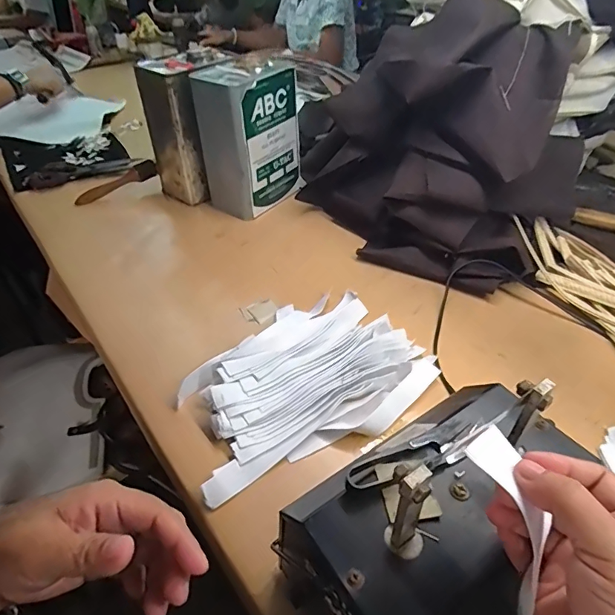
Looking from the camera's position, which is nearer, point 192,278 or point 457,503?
point 457,503

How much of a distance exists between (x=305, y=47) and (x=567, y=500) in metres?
1.641

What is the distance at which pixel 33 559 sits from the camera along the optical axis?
0.735ft

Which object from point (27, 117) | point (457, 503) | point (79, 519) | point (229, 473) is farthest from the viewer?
point (27, 117)

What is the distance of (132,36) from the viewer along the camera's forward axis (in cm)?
157.7

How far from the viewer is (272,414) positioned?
48.5 cm

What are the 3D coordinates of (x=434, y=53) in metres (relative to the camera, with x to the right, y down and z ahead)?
(0.169, -0.339, 0.600)

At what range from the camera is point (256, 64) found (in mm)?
733

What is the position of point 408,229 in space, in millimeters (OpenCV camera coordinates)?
(154, -118, 685)

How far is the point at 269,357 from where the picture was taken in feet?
1.735

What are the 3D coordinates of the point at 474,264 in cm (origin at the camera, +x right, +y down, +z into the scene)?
(24.0, -6.2, 64.2)

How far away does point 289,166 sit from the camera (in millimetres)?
833

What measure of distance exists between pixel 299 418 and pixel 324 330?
12.9 centimetres

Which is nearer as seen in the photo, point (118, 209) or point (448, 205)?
point (448, 205)

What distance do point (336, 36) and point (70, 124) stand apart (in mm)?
902

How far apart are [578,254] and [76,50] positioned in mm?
1645

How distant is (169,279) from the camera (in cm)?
67.9

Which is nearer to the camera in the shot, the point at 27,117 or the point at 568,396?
the point at 568,396

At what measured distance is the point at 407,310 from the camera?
2.071 ft

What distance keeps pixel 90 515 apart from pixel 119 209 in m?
0.711

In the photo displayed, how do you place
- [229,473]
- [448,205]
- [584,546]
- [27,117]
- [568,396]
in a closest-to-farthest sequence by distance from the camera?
[584,546], [229,473], [568,396], [448,205], [27,117]

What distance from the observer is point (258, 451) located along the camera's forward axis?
46.1 centimetres

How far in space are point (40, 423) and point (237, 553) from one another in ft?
2.387
